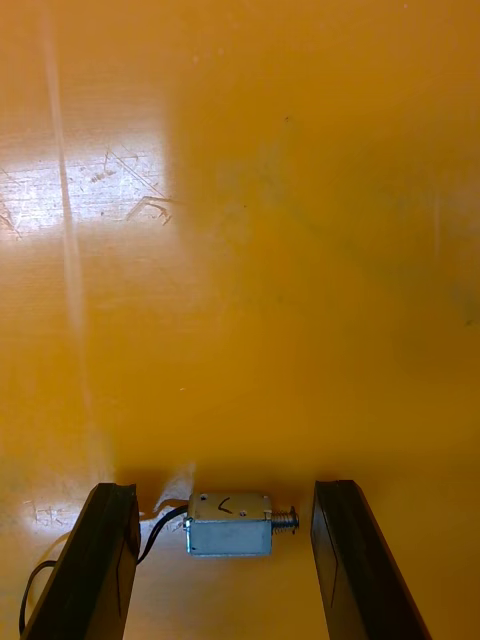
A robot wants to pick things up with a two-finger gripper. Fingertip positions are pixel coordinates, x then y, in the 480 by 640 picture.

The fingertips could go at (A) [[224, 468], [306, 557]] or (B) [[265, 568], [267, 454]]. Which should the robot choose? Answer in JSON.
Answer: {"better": "B", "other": "slips"}

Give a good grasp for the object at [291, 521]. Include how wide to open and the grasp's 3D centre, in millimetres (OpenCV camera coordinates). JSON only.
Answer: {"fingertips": [[241, 458], [242, 565]], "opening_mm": 32, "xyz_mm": [3, 53, 103]}

